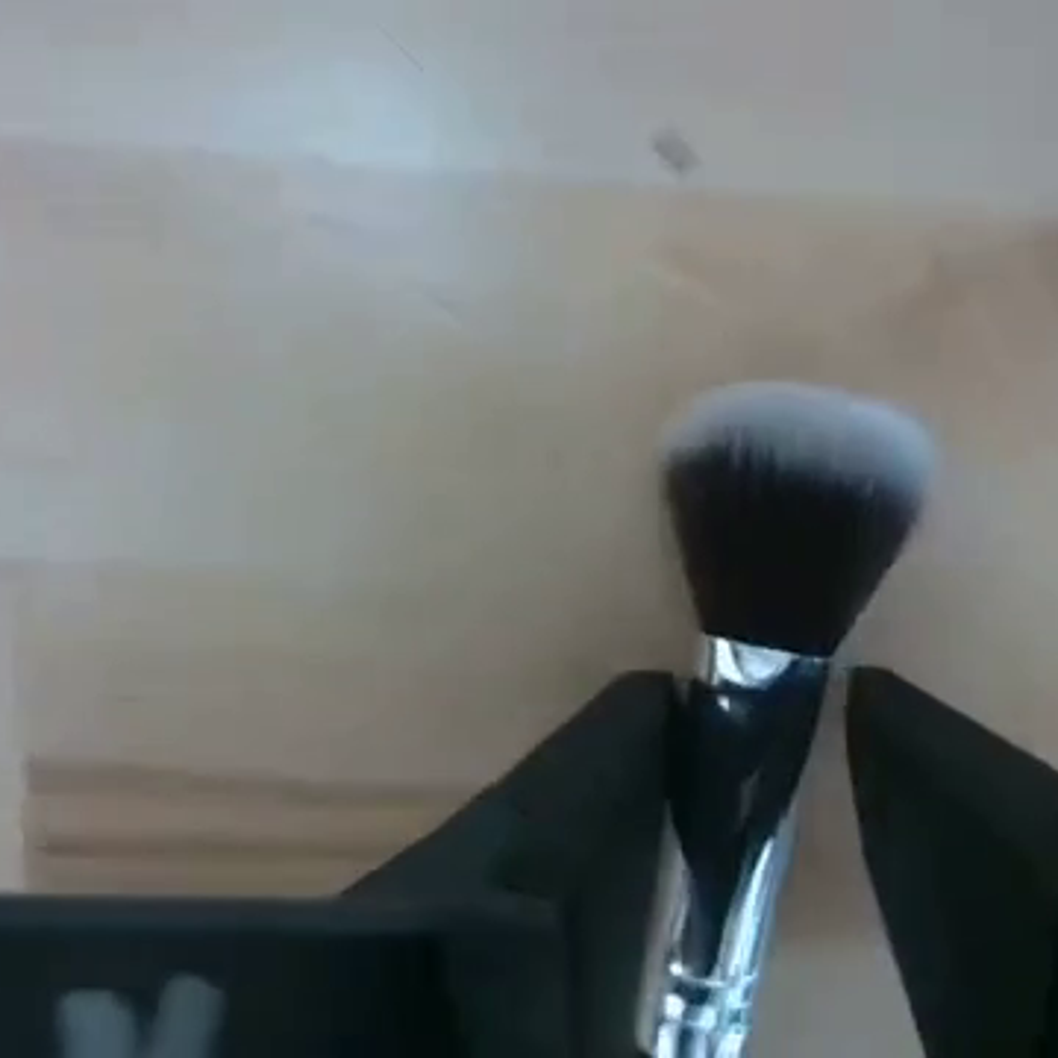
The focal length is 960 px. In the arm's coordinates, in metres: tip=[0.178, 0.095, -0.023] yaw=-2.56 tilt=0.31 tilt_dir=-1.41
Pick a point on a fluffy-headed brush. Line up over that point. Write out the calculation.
Fluffy-headed brush: pixel (792, 530)
Where the gripper would land: (754, 693)
Gap right in the image ≈ 0.000 m
Gap up in the image ≈ 0.019 m
Image right, in the arm's axes = (cos(yaw), sin(yaw)) = (cos(-2.56), sin(-2.56)) = (-0.836, -0.549)
Image up, in the arm's axes = (-sin(yaw), cos(yaw)) = (0.549, -0.836)
Move = gap right * image right + gap up * image up = 0.000 * (-0.836, -0.549) + 0.019 * (0.549, -0.836) = (0.010, -0.016) m
Target = tip + move = (0.178, 0.095) + (0.010, -0.016) = (0.188, 0.079) m
Distance to move = sqrt(0.010^2 + (-0.016)^2) = 0.019 m
Lined up to begin with (within 0.02 m)? 0.019 < 0.02, so yes
